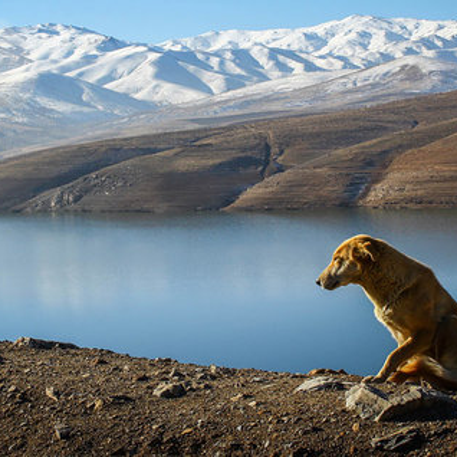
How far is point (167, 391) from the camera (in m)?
5.734
